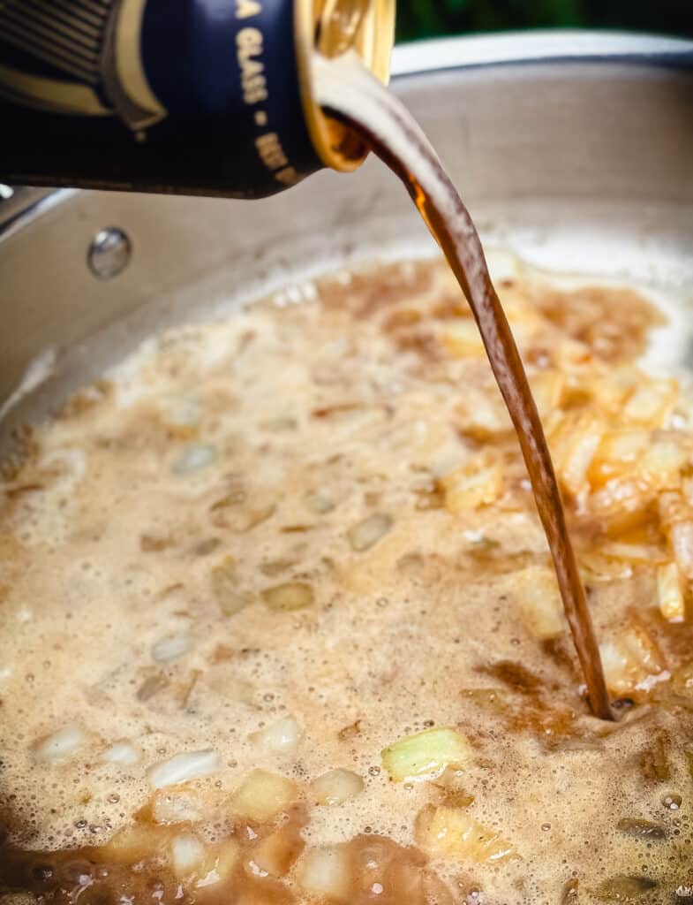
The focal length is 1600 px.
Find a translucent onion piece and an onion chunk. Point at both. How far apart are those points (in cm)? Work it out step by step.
Translucent onion piece: at (459, 836), depth ≈ 29.5 cm
Onion chunk: at (425, 754), depth ≈ 30.8 cm
Offset in the image plane ≈ 1.4 cm
Depth offset = 30.8 - 29.5 = 1.3 cm
Straight-line distance = √(offset in the image plane² + depth offset²) = √(1.4² + 1.3²) = 1.9 cm
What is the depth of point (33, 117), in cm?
26.2
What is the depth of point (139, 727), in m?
0.32
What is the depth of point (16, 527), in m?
0.37
